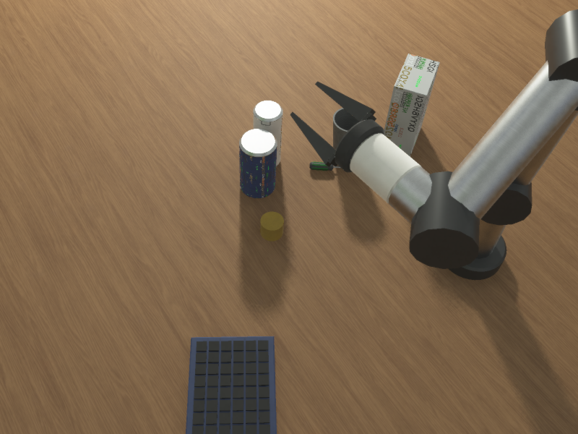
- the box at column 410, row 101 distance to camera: 119 cm
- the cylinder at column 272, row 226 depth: 115 cm
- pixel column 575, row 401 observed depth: 101 cm
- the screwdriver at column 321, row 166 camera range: 126 cm
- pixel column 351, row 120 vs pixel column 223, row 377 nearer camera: Pixel column 223, row 377
